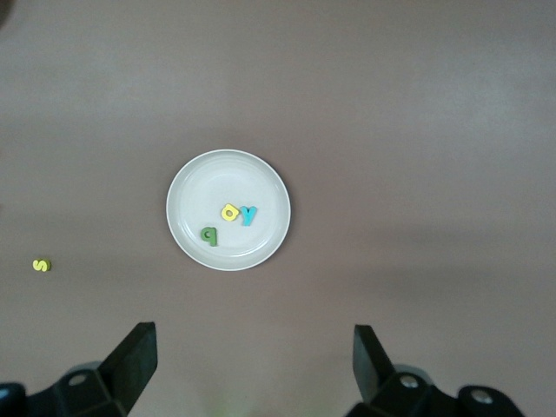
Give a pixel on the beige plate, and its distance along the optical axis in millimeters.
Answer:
(228, 175), 545 millimeters

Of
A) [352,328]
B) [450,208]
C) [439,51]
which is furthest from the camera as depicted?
[352,328]

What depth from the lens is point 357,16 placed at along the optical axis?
500 millimetres

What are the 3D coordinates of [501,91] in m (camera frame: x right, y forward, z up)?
(0.344, 0.516, 0.183)

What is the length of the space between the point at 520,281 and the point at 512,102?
0.301m

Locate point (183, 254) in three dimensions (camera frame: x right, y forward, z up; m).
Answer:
(-0.166, 0.578, -0.076)

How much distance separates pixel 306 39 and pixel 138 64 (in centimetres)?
26.2

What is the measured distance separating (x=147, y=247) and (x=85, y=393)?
0.511 metres

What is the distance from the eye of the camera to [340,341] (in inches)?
23.78

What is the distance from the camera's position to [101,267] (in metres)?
0.586

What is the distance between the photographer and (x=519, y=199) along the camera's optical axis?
0.548 m

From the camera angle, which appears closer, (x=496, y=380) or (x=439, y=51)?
(x=439, y=51)

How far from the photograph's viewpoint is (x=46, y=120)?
1.765 ft

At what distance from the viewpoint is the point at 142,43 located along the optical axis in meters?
0.512

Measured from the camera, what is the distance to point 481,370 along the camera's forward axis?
0.607 meters

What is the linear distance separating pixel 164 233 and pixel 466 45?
0.563m

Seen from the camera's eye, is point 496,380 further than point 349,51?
Yes

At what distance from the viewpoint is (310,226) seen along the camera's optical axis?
56.3 centimetres
